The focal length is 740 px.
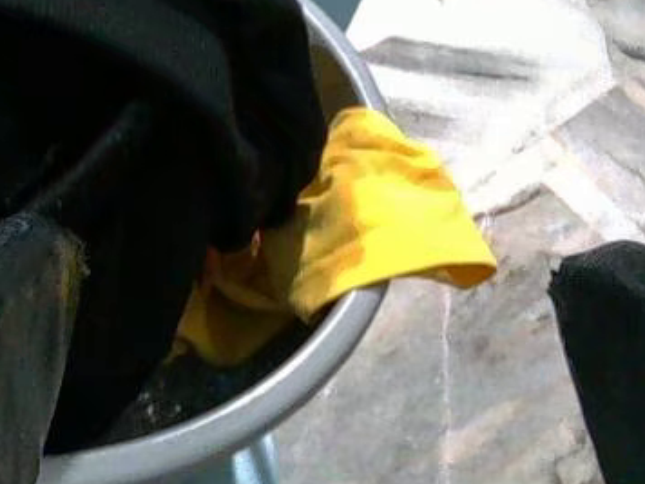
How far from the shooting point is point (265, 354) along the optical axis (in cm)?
35.0

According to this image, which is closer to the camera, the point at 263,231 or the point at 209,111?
the point at 209,111

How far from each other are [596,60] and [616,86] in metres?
0.066

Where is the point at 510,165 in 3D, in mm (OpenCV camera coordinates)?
(300, -123, 1225)

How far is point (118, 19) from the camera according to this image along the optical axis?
195 mm

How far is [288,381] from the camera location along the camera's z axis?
0.276 metres

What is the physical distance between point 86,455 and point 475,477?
29.83 inches

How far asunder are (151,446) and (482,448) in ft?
2.503

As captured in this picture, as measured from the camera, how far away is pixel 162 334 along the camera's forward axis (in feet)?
0.794

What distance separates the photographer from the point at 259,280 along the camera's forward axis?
1.132ft

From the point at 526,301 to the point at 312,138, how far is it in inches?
33.70

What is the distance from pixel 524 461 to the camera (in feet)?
3.106

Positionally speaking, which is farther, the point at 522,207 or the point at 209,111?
the point at 522,207

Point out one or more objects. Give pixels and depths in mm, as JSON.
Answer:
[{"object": "yellow garment", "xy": [368, 232], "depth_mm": 314}, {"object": "grey basin", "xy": [269, 383], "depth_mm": 272}]

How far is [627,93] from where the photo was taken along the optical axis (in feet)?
4.640

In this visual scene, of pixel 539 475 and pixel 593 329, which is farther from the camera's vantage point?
pixel 539 475

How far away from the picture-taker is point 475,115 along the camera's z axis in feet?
4.177

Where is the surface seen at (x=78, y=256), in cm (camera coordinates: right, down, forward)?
(-3.4, 0.2, 9.9)
